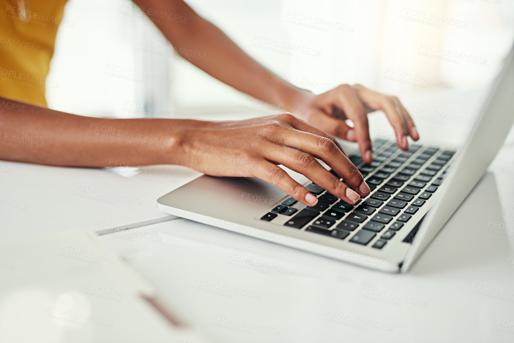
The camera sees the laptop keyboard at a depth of 22.1 inches.
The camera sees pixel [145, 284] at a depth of 17.5 inches.
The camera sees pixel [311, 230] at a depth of 19.4 inches.
